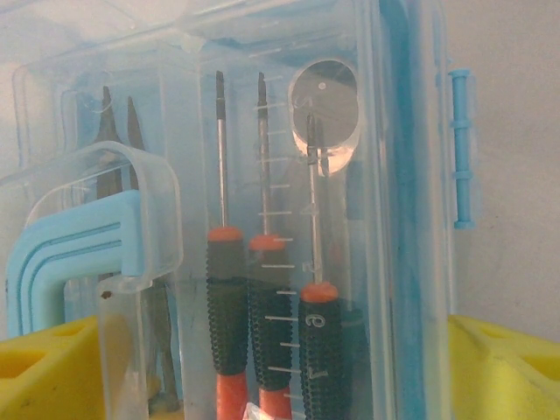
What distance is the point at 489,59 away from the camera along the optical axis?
159 millimetres

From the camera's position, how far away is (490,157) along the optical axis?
0.158 metres

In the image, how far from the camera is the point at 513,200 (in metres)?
0.155

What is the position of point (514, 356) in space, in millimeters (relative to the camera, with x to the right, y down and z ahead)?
(48, 30, 69)

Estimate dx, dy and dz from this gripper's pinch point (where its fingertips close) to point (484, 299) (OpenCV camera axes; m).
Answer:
(0.096, 0.009, 0.067)

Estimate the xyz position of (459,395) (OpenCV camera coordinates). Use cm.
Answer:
(4.5, 4.6, 8.4)

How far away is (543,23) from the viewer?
0.496 feet

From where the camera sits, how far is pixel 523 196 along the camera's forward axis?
154 mm

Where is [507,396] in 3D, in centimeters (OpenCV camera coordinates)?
(4.5, 3.7, 6.7)

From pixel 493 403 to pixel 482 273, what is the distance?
10.4 cm

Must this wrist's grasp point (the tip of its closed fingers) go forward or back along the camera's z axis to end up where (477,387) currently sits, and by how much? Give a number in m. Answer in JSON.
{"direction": "back", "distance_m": 0.018}

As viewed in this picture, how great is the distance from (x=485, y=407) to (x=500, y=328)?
0.018 metres

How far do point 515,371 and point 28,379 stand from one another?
89mm

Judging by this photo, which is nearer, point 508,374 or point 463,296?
point 508,374

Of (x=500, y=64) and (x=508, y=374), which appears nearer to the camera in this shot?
(x=508, y=374)

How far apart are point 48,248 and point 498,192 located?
179 mm

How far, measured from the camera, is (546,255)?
0.499ft

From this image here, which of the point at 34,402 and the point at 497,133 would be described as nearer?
the point at 34,402

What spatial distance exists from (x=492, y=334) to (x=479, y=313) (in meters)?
0.097

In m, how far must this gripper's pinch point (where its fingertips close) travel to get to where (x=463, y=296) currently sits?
0.113

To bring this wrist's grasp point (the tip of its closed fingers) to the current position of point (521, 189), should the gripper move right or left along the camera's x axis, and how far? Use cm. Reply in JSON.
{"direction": "right", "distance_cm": 10.9}

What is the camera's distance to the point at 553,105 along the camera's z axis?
5.94 inches

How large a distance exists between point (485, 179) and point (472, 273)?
0.045 meters

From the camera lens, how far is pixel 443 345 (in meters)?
0.091

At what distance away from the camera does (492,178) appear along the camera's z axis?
15.8cm
